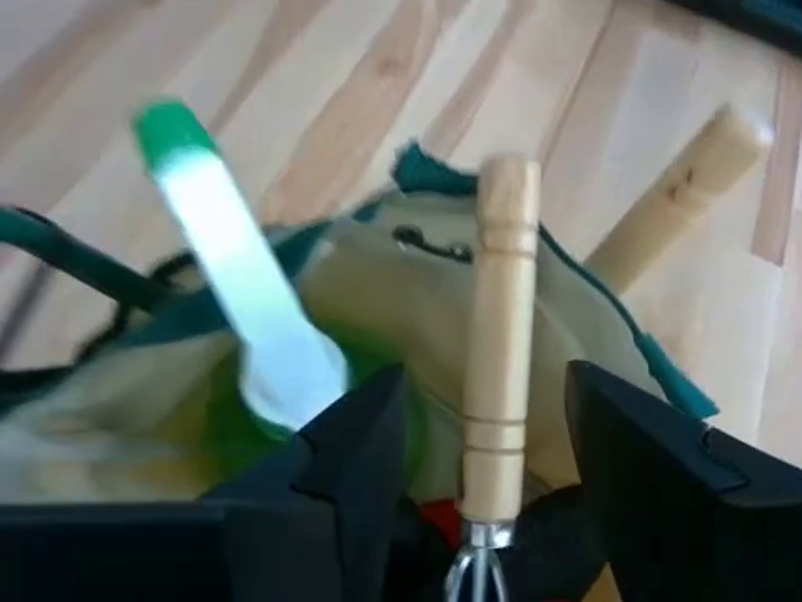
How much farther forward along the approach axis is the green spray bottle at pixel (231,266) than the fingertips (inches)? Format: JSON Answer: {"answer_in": 0.5}
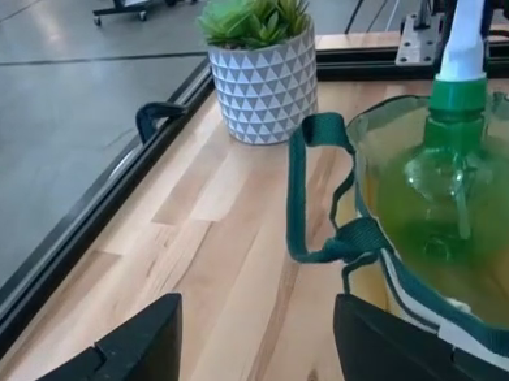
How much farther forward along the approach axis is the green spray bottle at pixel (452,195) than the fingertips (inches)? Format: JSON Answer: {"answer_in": 6.5}
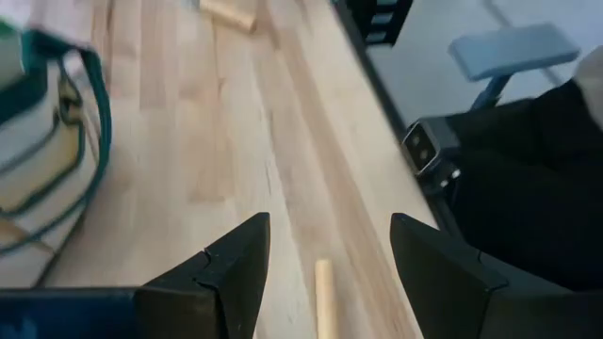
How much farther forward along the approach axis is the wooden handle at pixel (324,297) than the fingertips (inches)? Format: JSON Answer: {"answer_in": 3.9}
